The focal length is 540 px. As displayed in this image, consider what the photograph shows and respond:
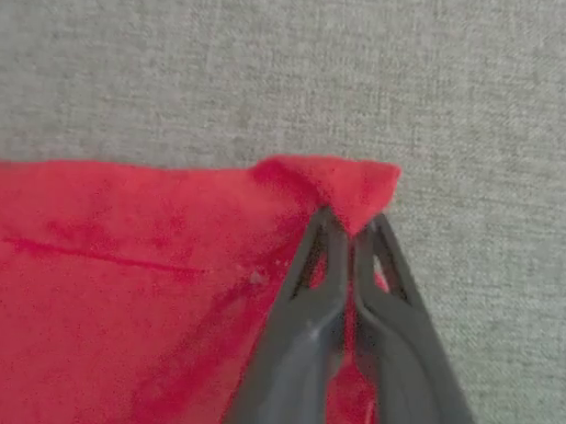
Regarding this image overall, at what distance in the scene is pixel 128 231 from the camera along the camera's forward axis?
115 millimetres

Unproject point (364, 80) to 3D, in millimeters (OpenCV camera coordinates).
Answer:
(19, -31, 123)

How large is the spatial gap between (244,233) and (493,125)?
0.062 m

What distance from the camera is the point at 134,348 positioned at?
0.114m

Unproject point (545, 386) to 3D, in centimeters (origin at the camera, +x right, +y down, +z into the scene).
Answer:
(5.7, 3.8, 11.6)

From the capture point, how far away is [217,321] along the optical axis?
0.113 m

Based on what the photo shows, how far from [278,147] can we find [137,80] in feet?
0.117

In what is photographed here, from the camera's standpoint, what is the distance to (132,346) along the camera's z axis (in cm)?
11.5

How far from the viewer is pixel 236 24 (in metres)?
0.125

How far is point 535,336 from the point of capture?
0.383 ft

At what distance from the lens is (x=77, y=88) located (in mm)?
125

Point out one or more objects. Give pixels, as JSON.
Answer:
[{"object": "red hem", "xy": [327, 181]}]

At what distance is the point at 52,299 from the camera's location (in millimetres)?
117

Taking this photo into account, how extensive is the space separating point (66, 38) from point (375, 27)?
0.072 m

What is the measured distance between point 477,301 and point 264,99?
65 millimetres
